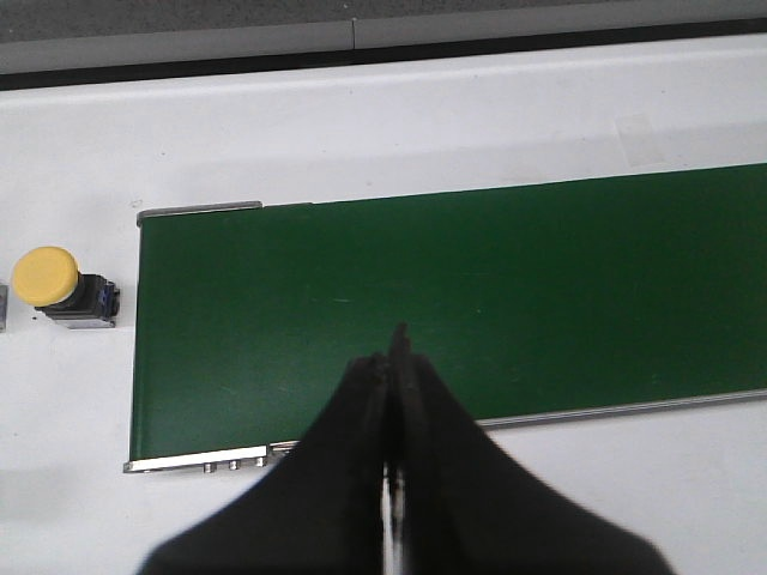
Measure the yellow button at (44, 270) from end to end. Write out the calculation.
Physical span: about 3.6 cm
Endpoints: (44, 247), (44, 306)
Span in the image = 306 - 247 = 59 px
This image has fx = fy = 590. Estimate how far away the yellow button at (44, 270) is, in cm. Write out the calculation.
Depth = focal length * physical span / span in the image = 590 * 3.6 / 59 = 36.0 cm
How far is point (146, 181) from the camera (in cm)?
46.2
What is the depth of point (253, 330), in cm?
35.4
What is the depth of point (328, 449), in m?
0.078
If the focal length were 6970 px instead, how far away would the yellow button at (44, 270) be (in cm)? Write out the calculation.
Depth = focal length * physical span / span in the image = 6970 * 3.6 / 59 = 425.3 cm
